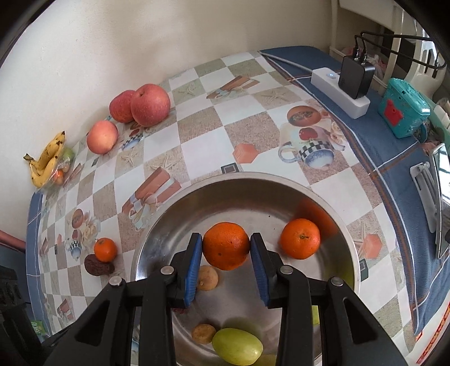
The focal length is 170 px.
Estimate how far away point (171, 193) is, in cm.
20.8
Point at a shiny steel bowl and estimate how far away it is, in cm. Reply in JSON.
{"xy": [169, 214], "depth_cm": 17.2}
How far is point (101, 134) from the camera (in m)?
0.248
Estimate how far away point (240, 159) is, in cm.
20.3
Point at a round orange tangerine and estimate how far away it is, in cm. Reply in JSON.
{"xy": [225, 245], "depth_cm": 10.6}
